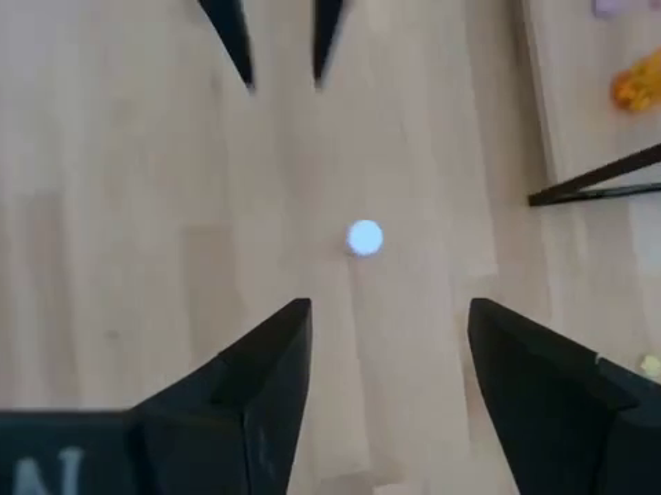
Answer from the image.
- Along the camera's depth axis, how much farther is pixel (610, 294) than the bottle seen at (365, 239)? No need to be exact.
- 3 inches
- Along the camera's depth axis, how much farther is pixel (499, 124) than pixel (657, 72)? No need to be exact.
- 3 inches
- Along the camera's depth axis, how much farther is pixel (335, 314) than pixel (613, 442)? No need to be exact.
- 13 inches
- Estimate the camera's range to pixel (594, 26). No need to be exact.
- 15 inches
